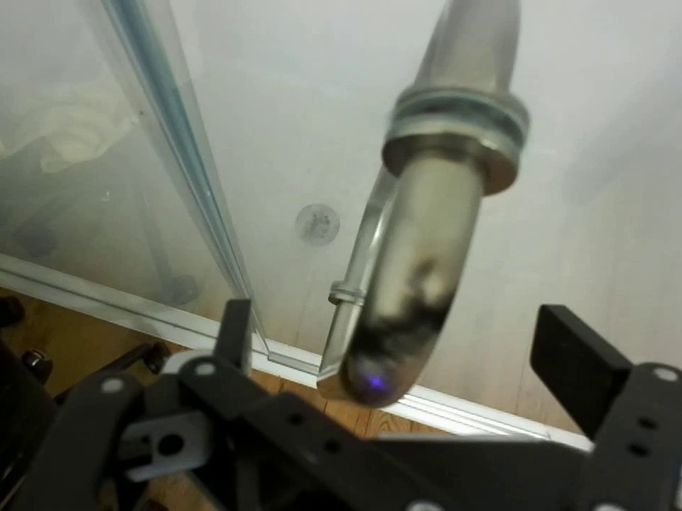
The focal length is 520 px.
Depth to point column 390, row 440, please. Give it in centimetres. 9.7 cm, roughly.
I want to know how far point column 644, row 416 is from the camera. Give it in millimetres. The camera is 98 mm from point column 644, row 416.
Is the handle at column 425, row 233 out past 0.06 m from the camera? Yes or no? Yes.
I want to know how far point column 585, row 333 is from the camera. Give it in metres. 0.142 m from the camera.
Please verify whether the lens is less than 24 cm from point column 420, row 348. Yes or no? Yes.
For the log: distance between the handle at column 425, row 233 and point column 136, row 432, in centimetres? approx 7.5 cm
